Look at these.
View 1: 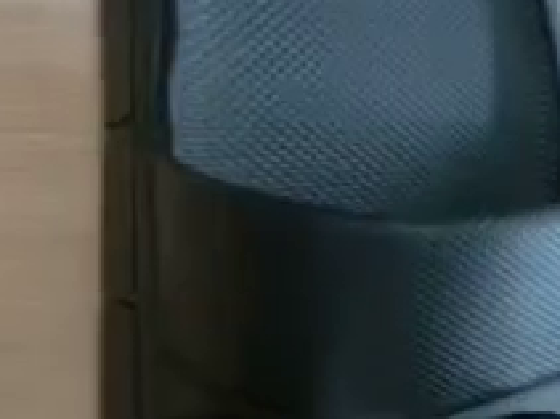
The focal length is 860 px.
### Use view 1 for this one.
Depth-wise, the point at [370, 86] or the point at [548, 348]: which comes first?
the point at [548, 348]

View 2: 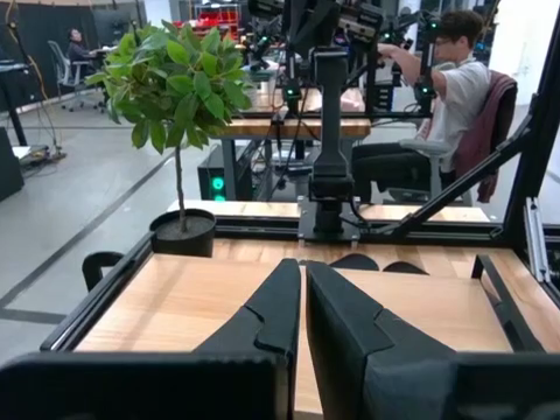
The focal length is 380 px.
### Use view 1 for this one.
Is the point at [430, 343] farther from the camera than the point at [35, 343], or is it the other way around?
the point at [35, 343]

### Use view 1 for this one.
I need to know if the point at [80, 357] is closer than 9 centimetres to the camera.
no

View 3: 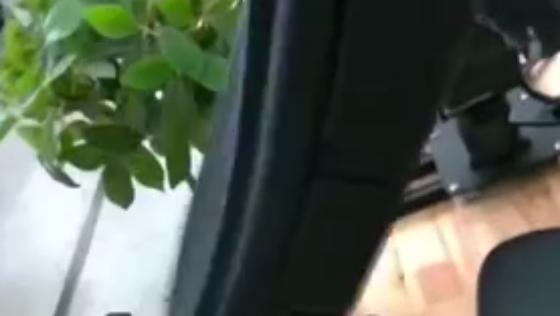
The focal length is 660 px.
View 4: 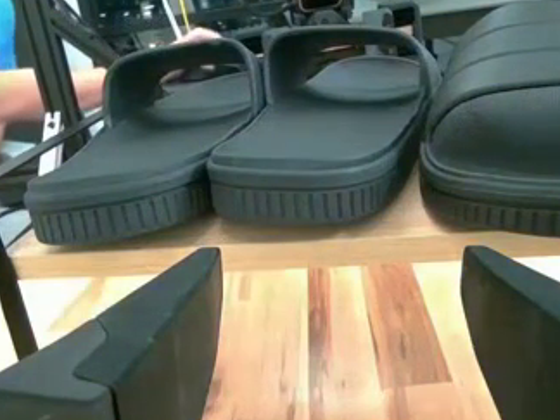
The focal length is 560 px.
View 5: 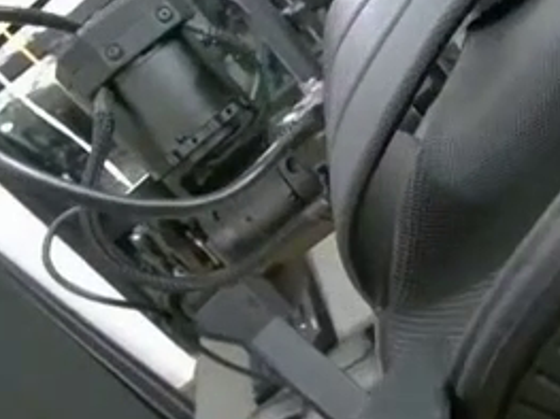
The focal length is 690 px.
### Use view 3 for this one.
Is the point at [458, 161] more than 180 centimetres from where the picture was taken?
no

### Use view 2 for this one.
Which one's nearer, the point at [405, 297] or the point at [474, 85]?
the point at [405, 297]

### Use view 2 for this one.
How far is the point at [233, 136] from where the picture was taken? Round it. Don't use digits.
one hundred eighty centimetres

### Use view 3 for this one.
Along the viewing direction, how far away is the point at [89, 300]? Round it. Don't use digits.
two hundred fifty-seven centimetres

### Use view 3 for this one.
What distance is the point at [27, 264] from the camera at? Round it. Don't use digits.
three hundred ten centimetres

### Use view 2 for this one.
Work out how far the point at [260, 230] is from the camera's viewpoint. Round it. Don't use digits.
eighty-three centimetres

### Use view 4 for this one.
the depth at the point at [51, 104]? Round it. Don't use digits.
seventy-four centimetres

